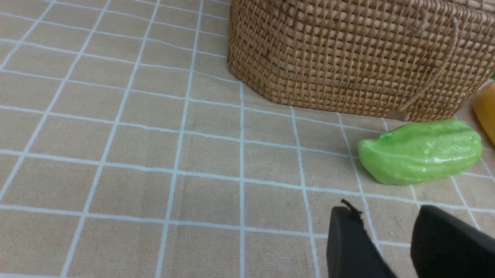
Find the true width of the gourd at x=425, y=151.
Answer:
Around 2in
